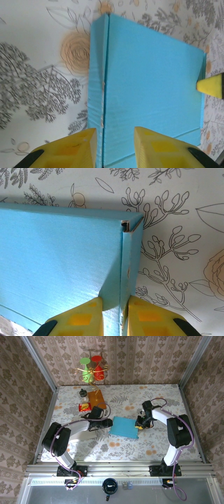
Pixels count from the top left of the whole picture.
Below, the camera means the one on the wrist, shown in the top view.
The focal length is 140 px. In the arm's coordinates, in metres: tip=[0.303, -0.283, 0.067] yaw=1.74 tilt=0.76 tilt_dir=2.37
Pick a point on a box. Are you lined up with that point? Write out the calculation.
Box: at (150, 80)
Spot straight below the gripper: (103, 127)
Gap right in the picture ≈ 0.056 m
Gap up in the picture ≈ 0.036 m
Picture right, in the arm's axes = (cos(yaw), sin(yaw)) = (cos(1.74), sin(1.74)) = (-0.168, 0.986)
Picture up, in the arm's axes = (-sin(yaw), cos(yaw)) = (-0.986, -0.168)
Move = gap right * picture right + gap up * picture up = 0.056 * (-0.168, 0.986) + 0.036 * (-0.986, -0.168) = (-0.045, 0.049) m
Goal = tip + move = (0.303, -0.283) + (-0.045, 0.049) = (0.258, -0.234) m
Length of the move = sqrt((-0.045)^2 + 0.049^2) = 0.067 m
Lined up (within 0.02 m)? 0.067 >= 0.02, so no
